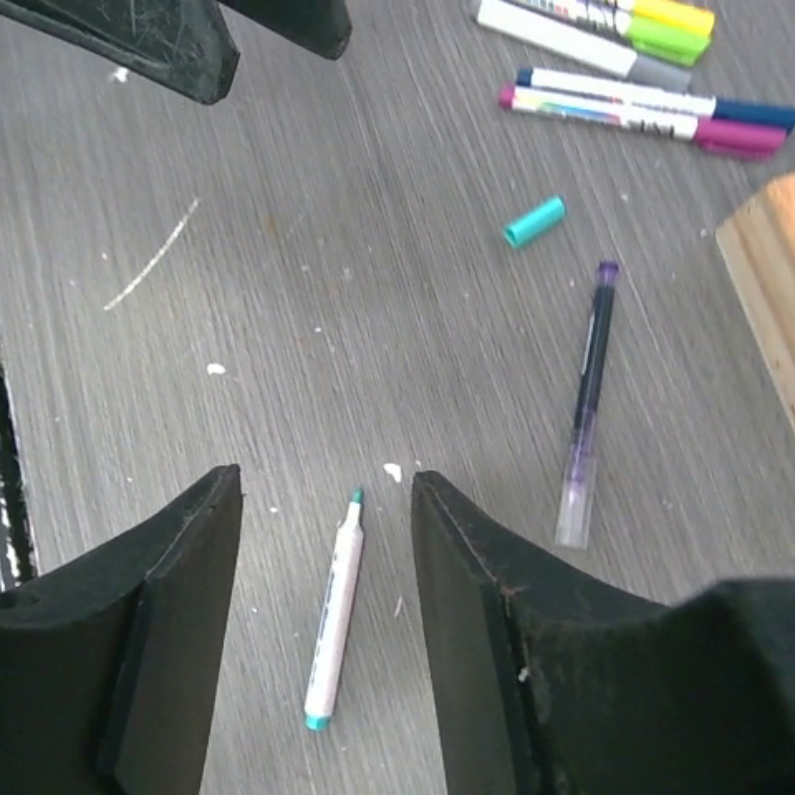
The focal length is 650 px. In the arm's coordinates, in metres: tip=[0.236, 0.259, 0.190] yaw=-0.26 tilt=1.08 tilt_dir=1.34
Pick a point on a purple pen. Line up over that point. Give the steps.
Purple pen: at (577, 497)
Spot straight below the gripper: (355, 514)
Offset right in the image ≈ 0.104 m
Offset up in the image ≈ 0.007 m
Image right, in the arm's axes = (cos(yaw), sin(yaw)) = (cos(-0.26), sin(-0.26)) = (0.966, -0.257)
Image up, in the arm's axes = (-sin(yaw), cos(yaw)) = (0.257, 0.966)
Move = offset right * image right + offset up * image up = 0.104 * (0.966, -0.257) + 0.007 * (0.257, 0.966) = (0.102, -0.020) m
Target = tip + move = (0.236, 0.259) + (0.102, -0.020) = (0.338, 0.239) m
Length of the move = sqrt(0.102^2 + (-0.020)^2) = 0.104 m
Lined up to begin with (within 0.02 m)? 0.104 >= 0.02, so no
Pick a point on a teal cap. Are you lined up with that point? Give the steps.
Teal cap: at (550, 214)
Spot straight below the gripper: (355, 514)
Offset right in the image ≈ 0.100 m
Offset up in the image ≈ 0.148 m
Image right, in the arm's axes = (cos(yaw), sin(yaw)) = (cos(-0.26), sin(-0.26)) = (0.966, -0.257)
Image up, in the arm's axes = (-sin(yaw), cos(yaw)) = (0.257, 0.966)
Move = offset right * image right + offset up * image up = 0.100 * (0.966, -0.257) + 0.148 * (0.257, 0.966) = (0.135, 0.117) m
Target = tip + move = (0.236, 0.259) + (0.135, 0.117) = (0.371, 0.376) m
Length of the move = sqrt(0.135^2 + 0.117^2) = 0.179 m
Lined up (within 0.02 m)? 0.179 >= 0.02, so no
